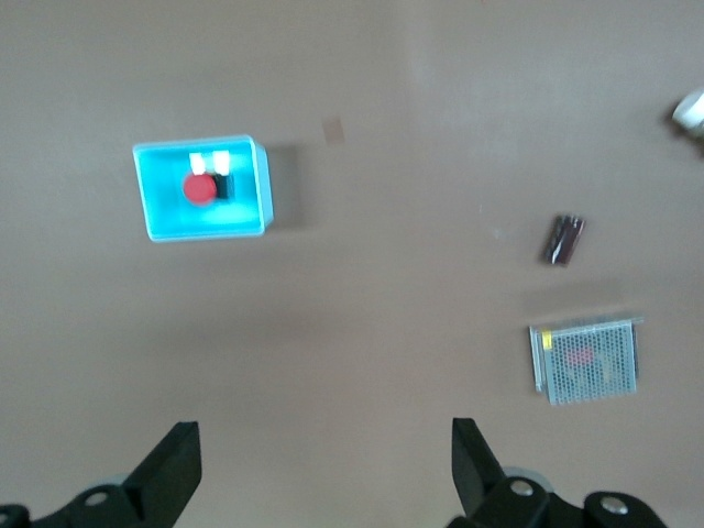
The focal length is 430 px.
How far does pixel column 426, row 277 lie from the point of view of this shot? Use centimeters.
56.8 centimeters
Estimate the distance from the camera to pixel column 58, row 235. Use centimeters.
59.2 centimeters
Estimate the camera's range to pixel column 584, row 89. Use centimeters.
50.4 centimeters
Between pixel column 426, row 277 and pixel column 58, row 235, what's the distance? Use centimeters.
51.4 centimeters
